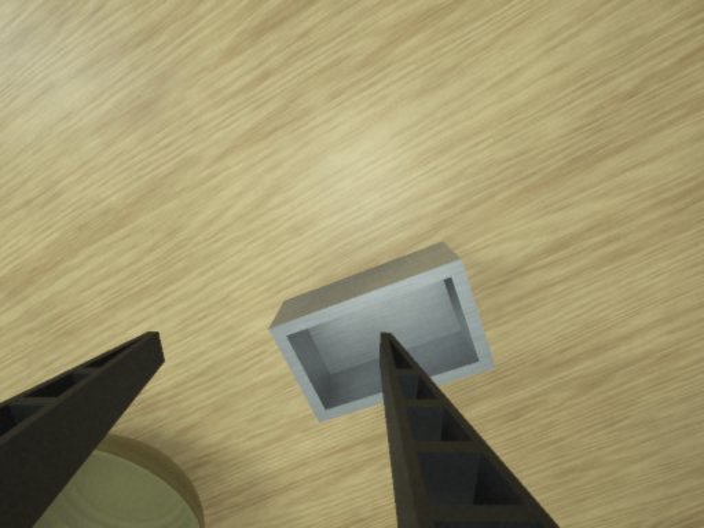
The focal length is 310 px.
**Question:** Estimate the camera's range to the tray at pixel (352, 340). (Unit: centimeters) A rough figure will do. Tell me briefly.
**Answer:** The depth of the tray at pixel (352, 340) is 18 centimeters.

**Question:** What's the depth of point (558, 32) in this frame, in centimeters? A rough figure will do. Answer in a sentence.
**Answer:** Relative to the camera, point (558, 32) sits at a depth of 14 centimeters.

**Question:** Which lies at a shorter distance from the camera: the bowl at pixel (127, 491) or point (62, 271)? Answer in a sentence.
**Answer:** Of the bowl at pixel (127, 491) and point (62, 271), the one in front from the camera's view is point (62, 271).

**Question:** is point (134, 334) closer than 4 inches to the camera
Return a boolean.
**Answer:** false

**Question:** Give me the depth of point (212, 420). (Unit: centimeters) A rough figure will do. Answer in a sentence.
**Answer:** The estimated depth of point (212, 420) from the camera is 21 centimeters.

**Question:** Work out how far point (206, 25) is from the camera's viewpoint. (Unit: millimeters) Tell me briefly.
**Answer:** Point (206, 25) sits 140 millimeters from the camera.

